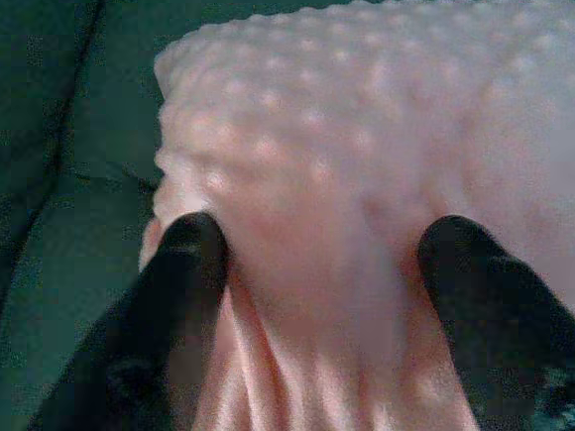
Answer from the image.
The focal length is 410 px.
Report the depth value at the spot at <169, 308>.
68 millimetres
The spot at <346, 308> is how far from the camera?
93 millimetres
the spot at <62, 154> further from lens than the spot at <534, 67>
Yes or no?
Yes
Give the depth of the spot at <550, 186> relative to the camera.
106 millimetres
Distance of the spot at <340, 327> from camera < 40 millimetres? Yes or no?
No
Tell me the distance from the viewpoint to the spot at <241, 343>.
97 millimetres
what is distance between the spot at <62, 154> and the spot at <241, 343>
225 millimetres
